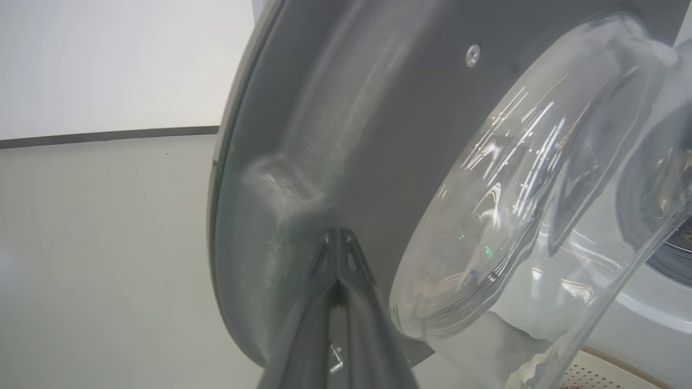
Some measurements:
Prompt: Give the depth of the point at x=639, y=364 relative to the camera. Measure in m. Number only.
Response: 0.453

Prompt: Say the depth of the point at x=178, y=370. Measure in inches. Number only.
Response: 20.7

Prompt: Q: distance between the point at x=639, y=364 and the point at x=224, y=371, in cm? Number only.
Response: 78.6

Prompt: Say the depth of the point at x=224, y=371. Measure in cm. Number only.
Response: 52.8

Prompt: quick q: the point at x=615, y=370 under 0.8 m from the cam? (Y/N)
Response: Y

